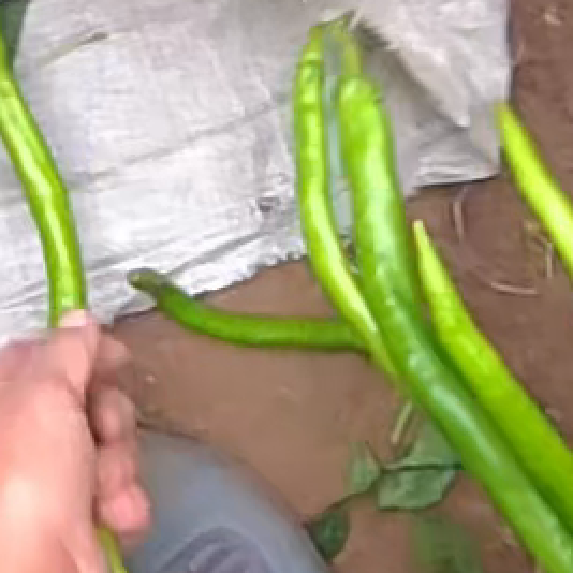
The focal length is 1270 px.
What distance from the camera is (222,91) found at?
552 millimetres

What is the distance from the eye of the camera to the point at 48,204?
0.485 meters

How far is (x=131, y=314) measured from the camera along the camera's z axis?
1.786 feet

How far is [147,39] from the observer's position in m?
0.542

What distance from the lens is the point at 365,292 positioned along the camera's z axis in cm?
45.9

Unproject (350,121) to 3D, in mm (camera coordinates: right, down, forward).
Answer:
(23, -60, 465)

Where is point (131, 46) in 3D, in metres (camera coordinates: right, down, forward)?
(-0.066, -0.103, 0.540)

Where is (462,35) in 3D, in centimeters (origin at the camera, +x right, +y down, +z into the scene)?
(7.4, -10.6, 54.1)

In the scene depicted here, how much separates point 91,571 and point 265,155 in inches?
8.68

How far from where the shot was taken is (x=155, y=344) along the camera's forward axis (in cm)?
56.1

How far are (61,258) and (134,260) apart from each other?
6.1 centimetres

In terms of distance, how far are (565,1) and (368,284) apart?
0.237 metres

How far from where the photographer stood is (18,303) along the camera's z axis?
52.8cm

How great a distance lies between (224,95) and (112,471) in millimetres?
187

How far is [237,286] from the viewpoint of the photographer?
21.94 inches

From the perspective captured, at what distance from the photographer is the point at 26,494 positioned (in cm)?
38.7
